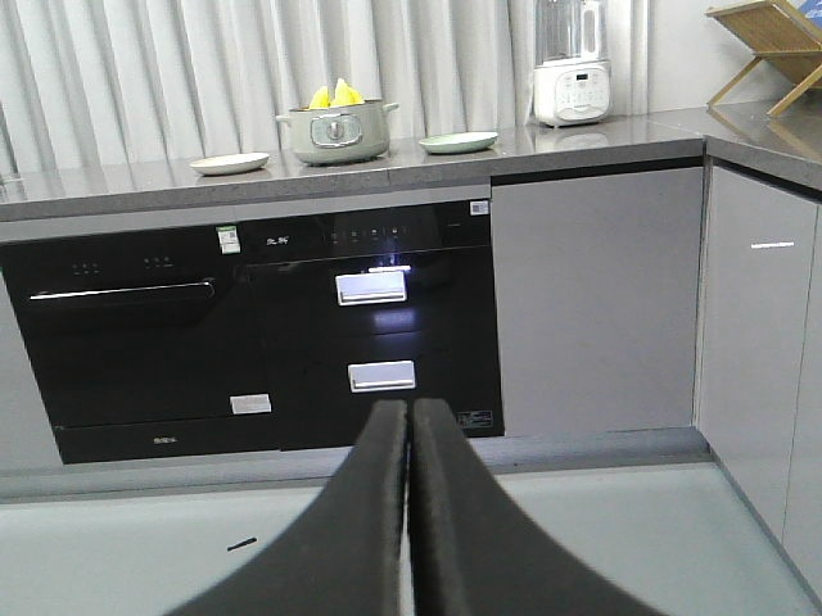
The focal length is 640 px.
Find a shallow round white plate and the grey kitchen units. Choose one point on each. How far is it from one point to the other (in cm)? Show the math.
Shallow round white plate: pixel (229, 162), depth ~ 161.8 cm
Grey kitchen units: pixel (591, 295), depth ~ 149.5 cm
Gap in the image plane ~ 94.5 cm
Depth gap = 161.8 - 149.5 = 12.3 cm
Straight-line distance = sqrt(gap in the image plane**2 + depth gap**2) = sqrt(94.5**2 + 12.3**2) = 95.3 cm
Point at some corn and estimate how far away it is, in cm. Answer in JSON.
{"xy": [341, 96], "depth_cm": 158.2}
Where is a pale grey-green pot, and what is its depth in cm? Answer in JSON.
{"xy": [337, 132], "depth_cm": 147.6}
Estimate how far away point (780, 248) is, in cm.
109.9
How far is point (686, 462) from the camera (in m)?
1.619
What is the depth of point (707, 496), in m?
1.493
